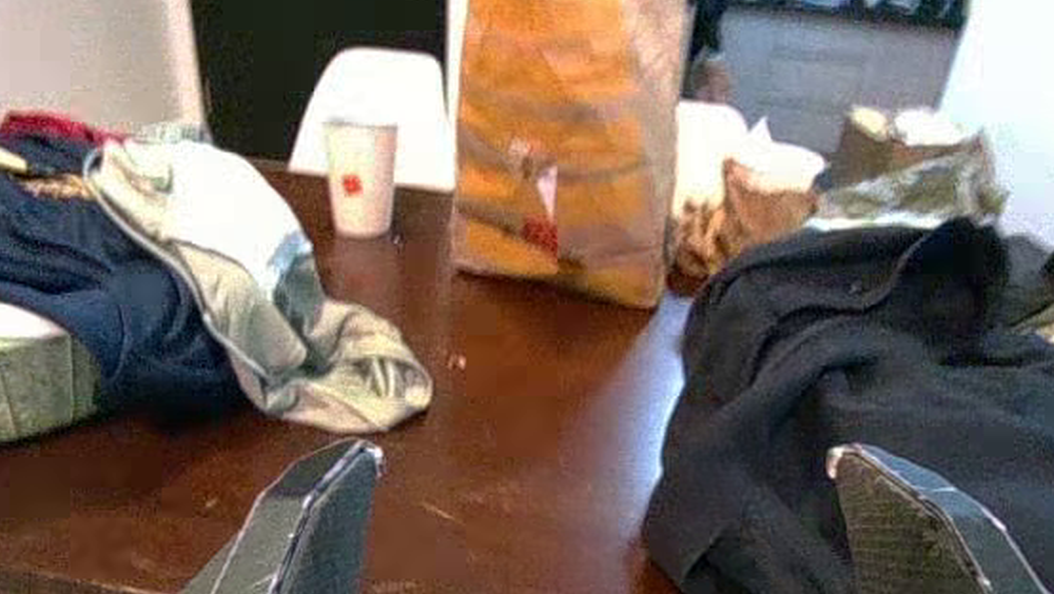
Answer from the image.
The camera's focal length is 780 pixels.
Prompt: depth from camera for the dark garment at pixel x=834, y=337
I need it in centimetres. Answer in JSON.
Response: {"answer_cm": 36.0}

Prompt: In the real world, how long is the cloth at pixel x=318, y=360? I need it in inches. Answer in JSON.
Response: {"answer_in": 8.8}

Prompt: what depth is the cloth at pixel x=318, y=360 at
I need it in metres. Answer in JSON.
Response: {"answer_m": 0.470}

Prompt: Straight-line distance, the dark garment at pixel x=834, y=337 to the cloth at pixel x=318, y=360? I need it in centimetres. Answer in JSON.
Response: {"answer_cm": 29.5}

